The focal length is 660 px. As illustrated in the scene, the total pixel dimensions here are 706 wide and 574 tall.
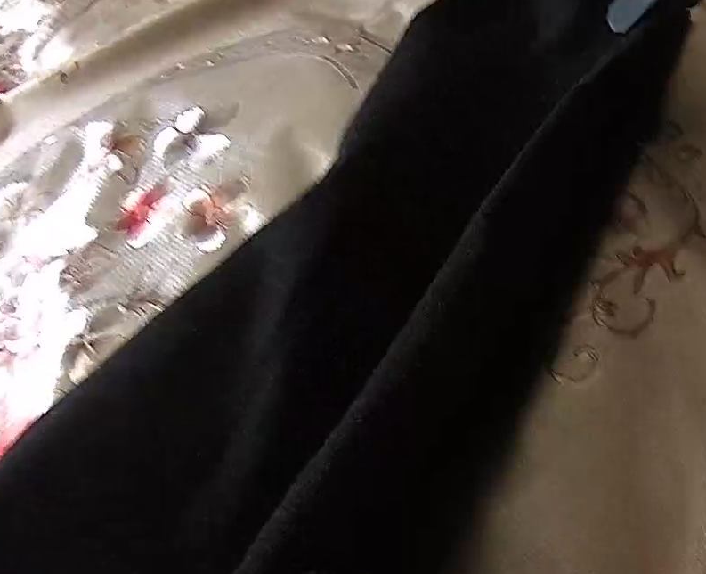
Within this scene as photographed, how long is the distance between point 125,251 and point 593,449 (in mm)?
226

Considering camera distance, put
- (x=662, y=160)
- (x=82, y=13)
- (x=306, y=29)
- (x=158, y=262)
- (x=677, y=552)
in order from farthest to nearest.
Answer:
1. (x=82, y=13)
2. (x=306, y=29)
3. (x=158, y=262)
4. (x=662, y=160)
5. (x=677, y=552)

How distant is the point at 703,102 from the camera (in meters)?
0.267

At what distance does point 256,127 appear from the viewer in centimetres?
32.9

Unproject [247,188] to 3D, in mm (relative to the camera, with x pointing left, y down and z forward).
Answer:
(48, -46, 303)

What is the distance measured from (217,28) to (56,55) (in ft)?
0.575

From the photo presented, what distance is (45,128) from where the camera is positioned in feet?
1.387

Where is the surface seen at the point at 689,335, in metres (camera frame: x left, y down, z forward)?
(-0.111, 0.011, 0.201)

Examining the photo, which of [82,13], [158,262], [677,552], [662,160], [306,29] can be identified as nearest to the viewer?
[677,552]

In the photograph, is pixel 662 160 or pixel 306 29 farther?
pixel 306 29

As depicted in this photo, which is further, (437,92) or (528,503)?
(437,92)

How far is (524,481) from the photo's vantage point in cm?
18.7

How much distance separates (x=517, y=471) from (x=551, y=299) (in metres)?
0.064

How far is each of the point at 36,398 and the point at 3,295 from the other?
3.38 inches

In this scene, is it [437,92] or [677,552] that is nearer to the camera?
[677,552]

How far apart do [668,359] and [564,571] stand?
0.077 metres

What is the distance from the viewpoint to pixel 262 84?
356 millimetres

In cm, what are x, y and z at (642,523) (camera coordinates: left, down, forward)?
(-8.4, 6.4, 17.0)

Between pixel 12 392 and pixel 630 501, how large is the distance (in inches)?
10.14

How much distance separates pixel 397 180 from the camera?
241mm

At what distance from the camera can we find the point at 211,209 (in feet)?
0.994

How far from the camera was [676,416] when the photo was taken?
0.186 metres

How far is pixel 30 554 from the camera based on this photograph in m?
0.167
